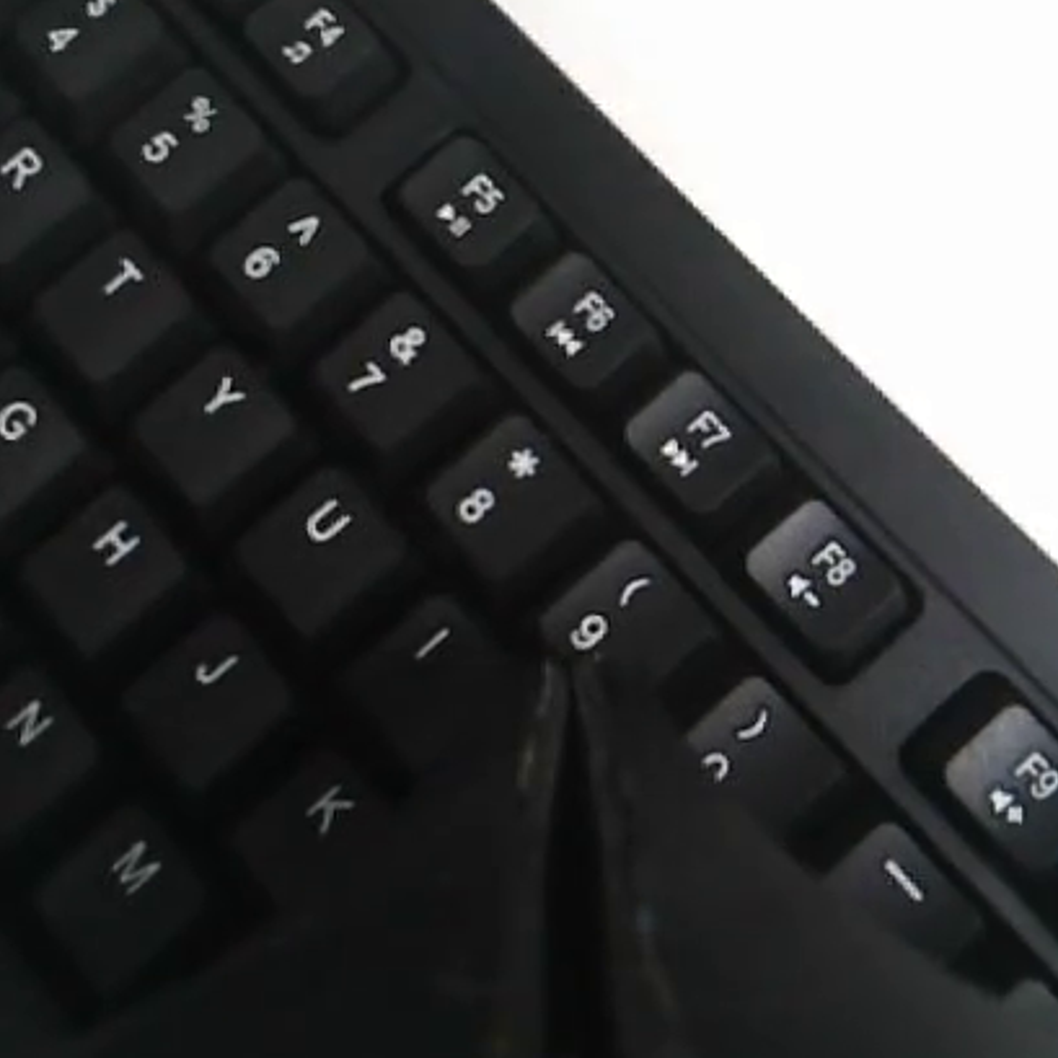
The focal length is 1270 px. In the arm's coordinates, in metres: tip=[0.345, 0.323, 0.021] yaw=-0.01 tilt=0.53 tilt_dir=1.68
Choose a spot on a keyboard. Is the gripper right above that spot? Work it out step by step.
Keyboard: at (228, 360)
Where the gripper would land: (571, 810)
Gap right in the image ≈ -0.039 m
Gap up in the image ≈ 0.049 m
Image right, in the arm's axes = (cos(yaw), sin(yaw)) = (cos(-0.01), sin(-0.01)) = (1.000, -0.010)
Image up, in the arm's axes = (-sin(yaw), cos(yaw)) = (0.010, 1.000)
Move = gap right × image right + gap up × image up = -0.039 × (1.000, -0.010) + 0.049 × (0.010, 1.000) = (-0.039, 0.049) m
New position = tip + move = (0.345, 0.323) + (-0.039, 0.049) = (0.306, 0.372) m
Length of the move = √((-0.039)² + 0.049²) = 0.063 m
Lined up (within 0.02 m)? 0.063 ≥ 0.02, so no
